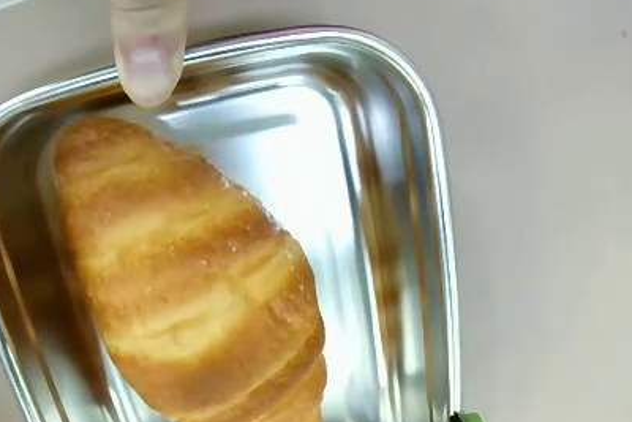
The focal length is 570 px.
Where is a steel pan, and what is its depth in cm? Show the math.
Position in the image: (402, 184)
Edge pixels: (3, 366), (455, 280)
Size in pixels = √((455 − 3)² + (366 − 280)²) = 460 px
True size ≈ 12.7 cm
Distance = focal length × true size ÷ size in pixels = 570 × 12.7 ÷ 460 = 15.7 cm
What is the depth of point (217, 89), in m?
0.176
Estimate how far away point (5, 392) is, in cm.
21.5
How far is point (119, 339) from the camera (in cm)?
16.3
